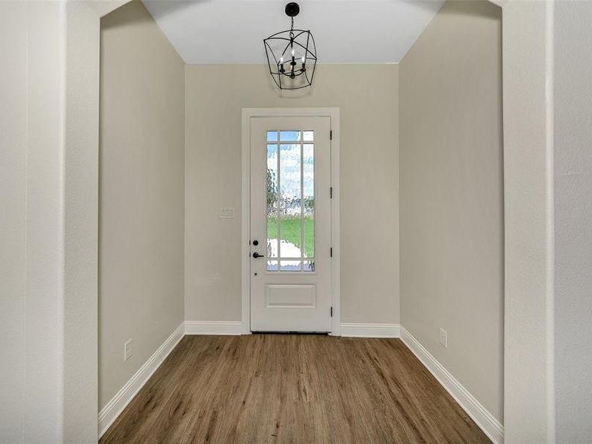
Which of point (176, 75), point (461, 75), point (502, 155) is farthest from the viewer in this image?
point (176, 75)

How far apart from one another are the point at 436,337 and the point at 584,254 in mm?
1299

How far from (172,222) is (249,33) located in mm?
1821

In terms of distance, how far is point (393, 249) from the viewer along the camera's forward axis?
2.92m

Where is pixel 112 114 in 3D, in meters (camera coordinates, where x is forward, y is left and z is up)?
(1.66, 1.15, 0.67)

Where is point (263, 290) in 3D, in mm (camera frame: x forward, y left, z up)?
(2892, 355, -724)

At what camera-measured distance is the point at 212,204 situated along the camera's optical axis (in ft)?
9.40

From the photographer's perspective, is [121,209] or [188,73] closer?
[121,209]

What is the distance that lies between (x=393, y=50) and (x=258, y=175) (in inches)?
70.2

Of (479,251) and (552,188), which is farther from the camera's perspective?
(479,251)

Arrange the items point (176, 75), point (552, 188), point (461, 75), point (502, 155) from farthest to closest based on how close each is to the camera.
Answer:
1. point (176, 75)
2. point (461, 75)
3. point (502, 155)
4. point (552, 188)

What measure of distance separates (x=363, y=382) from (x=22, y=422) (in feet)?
6.42

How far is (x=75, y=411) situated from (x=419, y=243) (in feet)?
8.40

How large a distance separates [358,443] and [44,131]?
220 centimetres

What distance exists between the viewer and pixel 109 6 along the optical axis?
4.36 feet

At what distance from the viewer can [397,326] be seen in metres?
2.90

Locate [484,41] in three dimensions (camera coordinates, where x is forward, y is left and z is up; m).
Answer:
(1.70, -1.12, 1.08)

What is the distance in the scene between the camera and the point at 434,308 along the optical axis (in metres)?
2.24

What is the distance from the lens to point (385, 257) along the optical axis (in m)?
2.92

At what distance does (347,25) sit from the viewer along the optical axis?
231 cm

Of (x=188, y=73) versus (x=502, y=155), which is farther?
(x=188, y=73)

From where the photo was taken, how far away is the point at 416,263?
8.35 ft

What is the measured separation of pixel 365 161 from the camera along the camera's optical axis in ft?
9.54
